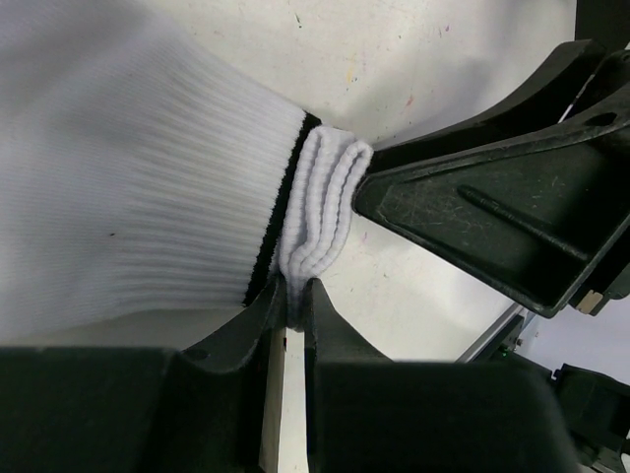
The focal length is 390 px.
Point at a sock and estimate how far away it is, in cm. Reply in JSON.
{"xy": [150, 160], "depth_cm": 10.1}
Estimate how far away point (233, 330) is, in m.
0.091
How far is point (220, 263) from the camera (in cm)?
12.8
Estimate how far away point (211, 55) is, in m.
0.107
